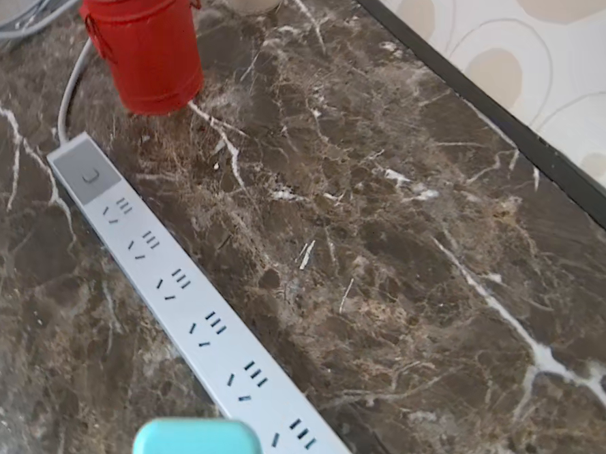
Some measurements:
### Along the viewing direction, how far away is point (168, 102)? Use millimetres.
445

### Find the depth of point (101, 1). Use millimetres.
360

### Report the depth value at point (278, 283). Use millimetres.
348

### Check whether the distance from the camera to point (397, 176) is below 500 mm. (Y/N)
Y

